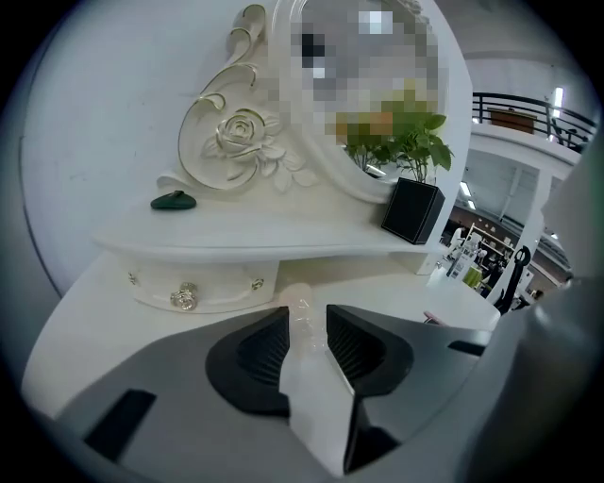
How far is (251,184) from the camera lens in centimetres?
19.4

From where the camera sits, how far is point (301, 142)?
0.188 metres

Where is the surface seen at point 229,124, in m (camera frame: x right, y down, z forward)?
(-0.090, -0.140, 0.134)

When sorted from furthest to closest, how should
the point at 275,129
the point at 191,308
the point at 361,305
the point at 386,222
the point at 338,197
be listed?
the point at 386,222, the point at 338,197, the point at 361,305, the point at 275,129, the point at 191,308

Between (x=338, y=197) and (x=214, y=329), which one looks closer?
(x=214, y=329)

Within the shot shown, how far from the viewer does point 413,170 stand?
229mm

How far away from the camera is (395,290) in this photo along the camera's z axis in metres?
0.248

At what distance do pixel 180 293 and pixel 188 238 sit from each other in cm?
4.8

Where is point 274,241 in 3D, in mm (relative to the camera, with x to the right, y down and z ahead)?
(-26, 2, 125)

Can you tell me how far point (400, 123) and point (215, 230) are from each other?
26.8 cm

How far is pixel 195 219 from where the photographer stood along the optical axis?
12.5 cm

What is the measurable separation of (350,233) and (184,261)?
0.636ft

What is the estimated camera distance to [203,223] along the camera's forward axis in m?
0.123

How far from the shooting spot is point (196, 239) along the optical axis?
9.7cm

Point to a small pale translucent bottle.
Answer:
[296,300]

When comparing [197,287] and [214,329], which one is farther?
[197,287]

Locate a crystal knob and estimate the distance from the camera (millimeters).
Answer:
(185, 296), 94 millimeters

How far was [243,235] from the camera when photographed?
0.397ft

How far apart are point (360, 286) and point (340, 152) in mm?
230
